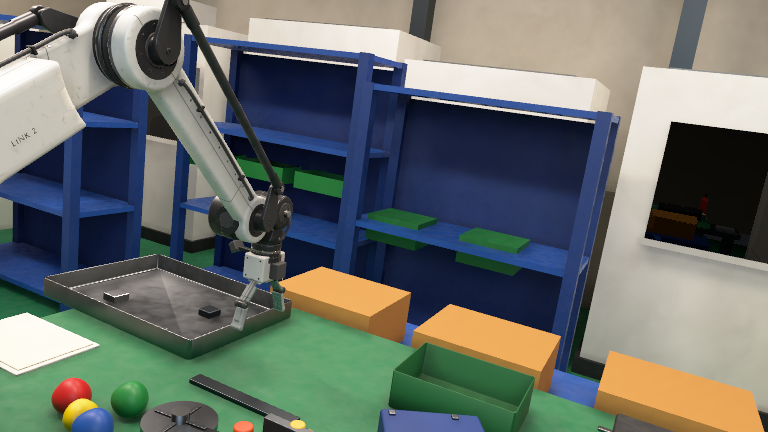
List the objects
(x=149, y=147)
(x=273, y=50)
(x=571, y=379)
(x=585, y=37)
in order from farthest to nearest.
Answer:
(x=149, y=147) → (x=585, y=37) → (x=273, y=50) → (x=571, y=379)

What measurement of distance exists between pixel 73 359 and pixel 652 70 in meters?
3.10

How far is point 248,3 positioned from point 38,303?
12.561 ft

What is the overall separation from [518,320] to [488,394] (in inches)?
74.14

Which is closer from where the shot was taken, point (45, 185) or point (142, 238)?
point (45, 185)

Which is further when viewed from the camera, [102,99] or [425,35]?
[425,35]

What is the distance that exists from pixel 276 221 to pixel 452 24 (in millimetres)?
4345

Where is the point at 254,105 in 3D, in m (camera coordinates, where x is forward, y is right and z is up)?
(3.967, -0.892, 0.761)

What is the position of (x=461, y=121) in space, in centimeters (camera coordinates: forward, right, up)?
(322.1, 43.3, 52.9)

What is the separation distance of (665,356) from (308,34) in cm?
320.7

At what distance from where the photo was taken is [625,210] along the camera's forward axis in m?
3.34

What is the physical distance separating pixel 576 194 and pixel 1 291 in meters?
3.46

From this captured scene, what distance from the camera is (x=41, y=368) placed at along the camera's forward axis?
125.4 centimetres

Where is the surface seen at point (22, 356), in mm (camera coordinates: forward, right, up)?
(1273, -799, -311)

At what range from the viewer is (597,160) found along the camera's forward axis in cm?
248.5

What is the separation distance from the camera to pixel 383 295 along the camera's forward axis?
1880 millimetres

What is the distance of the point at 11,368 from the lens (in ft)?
4.02

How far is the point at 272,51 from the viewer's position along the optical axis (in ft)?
11.49

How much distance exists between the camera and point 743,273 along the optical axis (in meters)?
3.11

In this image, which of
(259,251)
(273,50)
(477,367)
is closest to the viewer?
(259,251)

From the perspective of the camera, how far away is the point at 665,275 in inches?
129.24

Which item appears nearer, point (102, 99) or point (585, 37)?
point (102, 99)

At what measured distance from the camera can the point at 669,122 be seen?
10.447 ft
